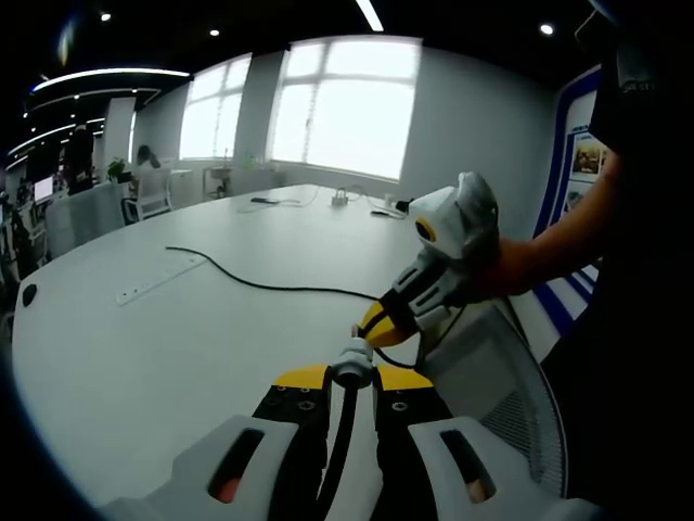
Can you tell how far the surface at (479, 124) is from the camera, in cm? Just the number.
182.6
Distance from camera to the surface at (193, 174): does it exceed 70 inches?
yep
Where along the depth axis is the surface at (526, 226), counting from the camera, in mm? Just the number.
1958
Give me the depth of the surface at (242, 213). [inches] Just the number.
39.6
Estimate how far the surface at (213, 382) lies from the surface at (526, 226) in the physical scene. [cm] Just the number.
278.5
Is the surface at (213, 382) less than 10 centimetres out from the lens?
nope
